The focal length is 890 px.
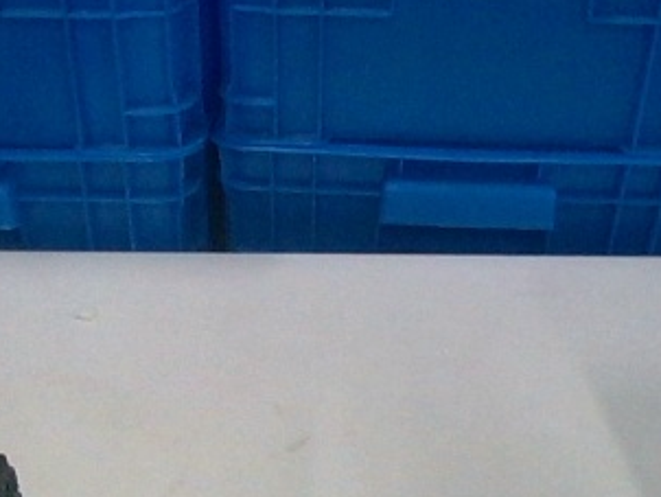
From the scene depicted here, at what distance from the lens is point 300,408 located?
15.98 inches

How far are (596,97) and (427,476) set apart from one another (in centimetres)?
27.0

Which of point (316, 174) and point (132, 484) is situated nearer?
point (132, 484)

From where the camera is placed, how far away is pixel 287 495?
354 mm

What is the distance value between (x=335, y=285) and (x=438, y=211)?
87 millimetres

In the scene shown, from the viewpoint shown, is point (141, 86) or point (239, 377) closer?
point (239, 377)

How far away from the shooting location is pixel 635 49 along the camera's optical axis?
1.679 feet

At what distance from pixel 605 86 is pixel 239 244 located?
245 mm

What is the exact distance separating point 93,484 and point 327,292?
182mm

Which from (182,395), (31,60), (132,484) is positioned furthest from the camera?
(31,60)

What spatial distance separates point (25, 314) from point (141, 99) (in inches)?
5.36

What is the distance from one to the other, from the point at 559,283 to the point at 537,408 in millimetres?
116

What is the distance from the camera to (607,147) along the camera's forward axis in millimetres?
541

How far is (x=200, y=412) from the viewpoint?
1.317 feet

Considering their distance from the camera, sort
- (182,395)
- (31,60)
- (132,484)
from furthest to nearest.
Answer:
(31,60)
(182,395)
(132,484)

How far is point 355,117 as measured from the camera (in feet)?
1.754

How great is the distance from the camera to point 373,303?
1.592 feet

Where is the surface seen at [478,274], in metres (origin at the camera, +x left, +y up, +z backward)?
(-0.085, -0.016, -0.514)

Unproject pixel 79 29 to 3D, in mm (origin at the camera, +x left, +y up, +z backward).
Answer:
(136, 118, -481)

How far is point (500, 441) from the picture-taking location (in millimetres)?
387

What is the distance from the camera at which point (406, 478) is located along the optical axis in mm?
365

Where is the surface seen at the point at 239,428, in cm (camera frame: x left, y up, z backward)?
(4.1, -8.1, -39.2)

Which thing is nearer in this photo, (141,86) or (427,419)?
(427,419)
